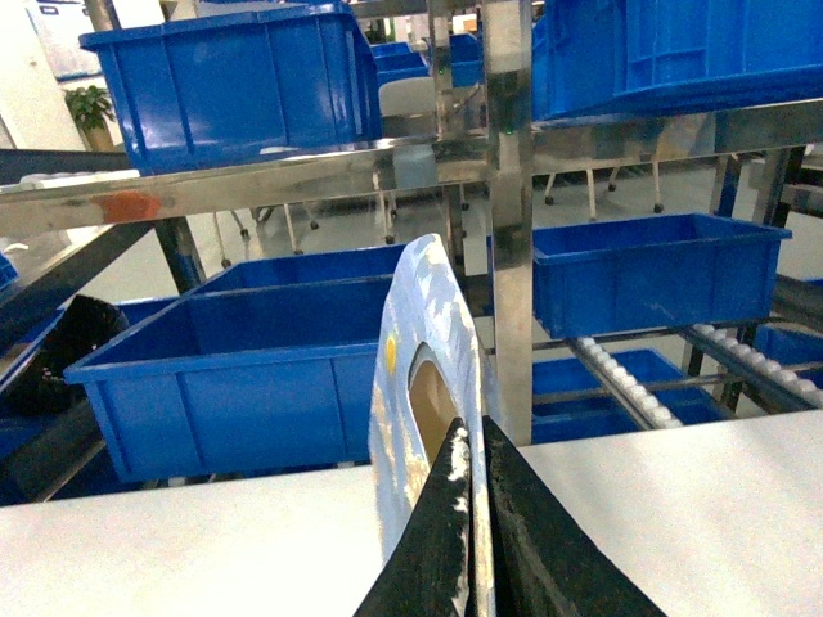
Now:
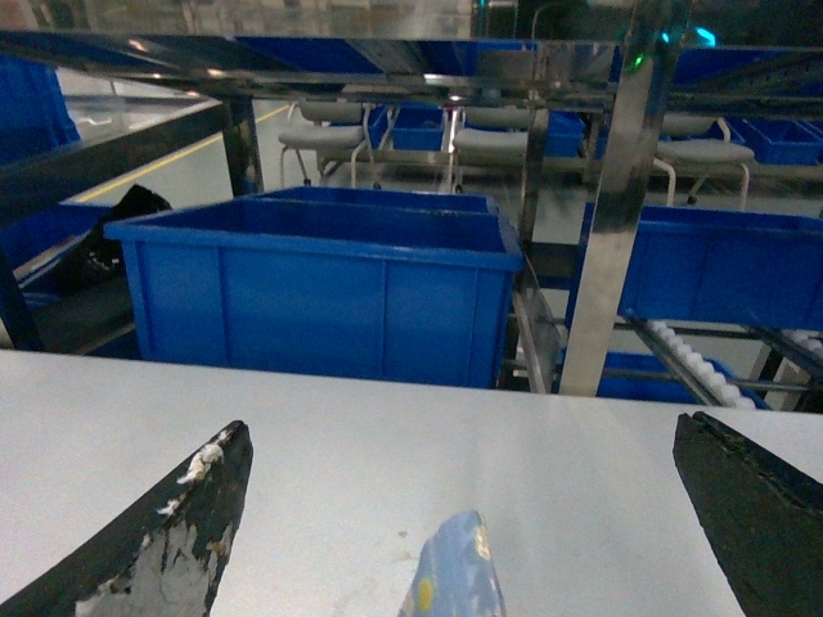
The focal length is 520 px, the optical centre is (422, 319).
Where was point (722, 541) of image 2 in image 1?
on the gripper
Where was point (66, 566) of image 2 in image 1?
on the gripper
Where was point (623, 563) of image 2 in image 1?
hidden
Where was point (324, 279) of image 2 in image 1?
[278, 383]
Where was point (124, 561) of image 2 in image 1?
on the gripper
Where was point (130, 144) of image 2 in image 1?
[68, 272]
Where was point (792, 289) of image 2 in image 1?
[694, 289]
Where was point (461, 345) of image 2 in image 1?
hidden
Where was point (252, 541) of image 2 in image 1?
out of view
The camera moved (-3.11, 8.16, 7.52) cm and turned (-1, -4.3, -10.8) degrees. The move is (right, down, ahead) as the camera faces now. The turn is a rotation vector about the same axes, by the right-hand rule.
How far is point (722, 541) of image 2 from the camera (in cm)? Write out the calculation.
In image 1: it moves with the camera, so can't triangulate
Depth by eye ~ 9.0 cm
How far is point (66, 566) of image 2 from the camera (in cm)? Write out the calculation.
In image 1: it moves with the camera, so can't triangulate
Depth by eye ~ 6.5 cm
